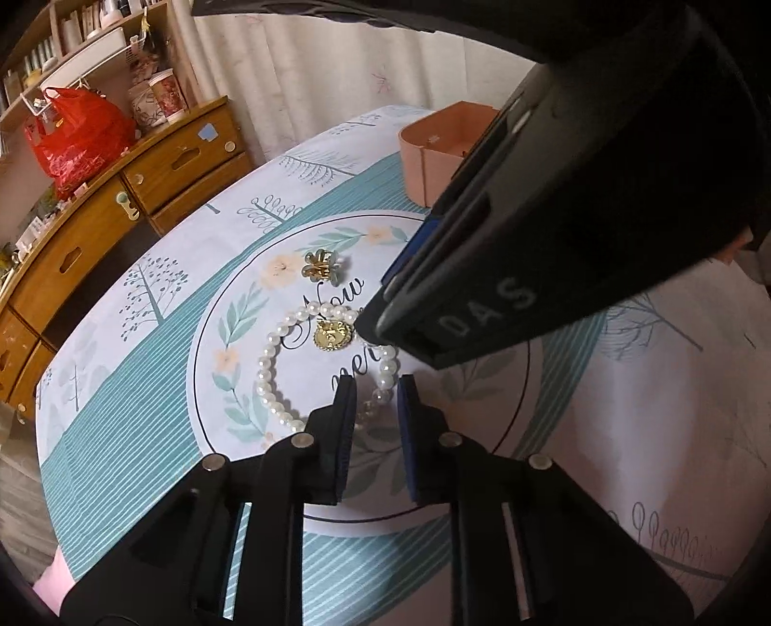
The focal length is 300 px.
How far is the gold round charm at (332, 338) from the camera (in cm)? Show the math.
Real size ≈ 1.8 cm
Endpoints: (330, 351), (336, 321)
Size in the image = √((336 - 330)² + (351 - 321)²) = 31 px
Depth = focal length · real size / size in the image = 300 · 1.8 / 31 = 17.4 cm
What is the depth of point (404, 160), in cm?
20.8
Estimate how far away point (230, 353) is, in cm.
16.9
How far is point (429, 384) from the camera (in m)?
0.14
